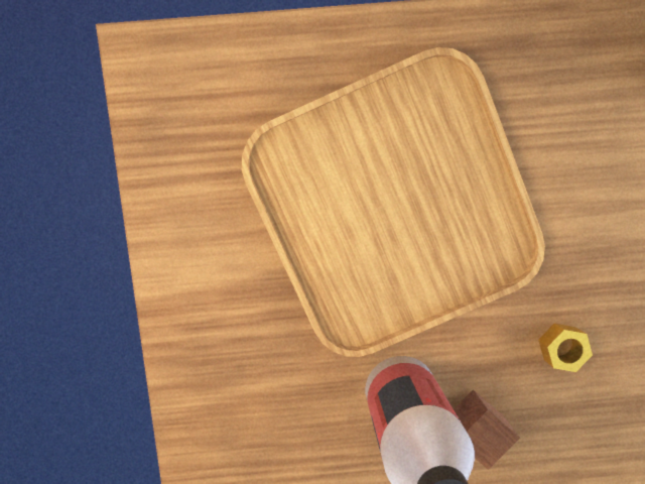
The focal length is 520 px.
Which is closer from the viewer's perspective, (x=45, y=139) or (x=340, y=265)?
(x=340, y=265)

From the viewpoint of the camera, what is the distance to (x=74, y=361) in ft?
4.297

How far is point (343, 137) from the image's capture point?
0.390 m

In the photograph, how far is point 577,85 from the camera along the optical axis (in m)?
0.393

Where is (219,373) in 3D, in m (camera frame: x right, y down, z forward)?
(-0.083, 0.106, 0.419)

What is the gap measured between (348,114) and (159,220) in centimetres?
16.4

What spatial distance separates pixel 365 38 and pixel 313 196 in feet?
0.398

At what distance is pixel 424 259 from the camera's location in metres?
0.407

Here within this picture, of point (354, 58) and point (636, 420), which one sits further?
point (636, 420)

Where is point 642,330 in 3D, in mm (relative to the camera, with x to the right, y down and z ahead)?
(262, 72, 425)

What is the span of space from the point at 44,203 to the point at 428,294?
44.43 inches

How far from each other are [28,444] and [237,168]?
4.287 ft

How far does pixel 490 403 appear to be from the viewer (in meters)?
0.431

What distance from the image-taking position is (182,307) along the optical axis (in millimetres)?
409

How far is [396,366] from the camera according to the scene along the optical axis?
0.402 meters

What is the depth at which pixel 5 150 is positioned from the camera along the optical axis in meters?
1.223
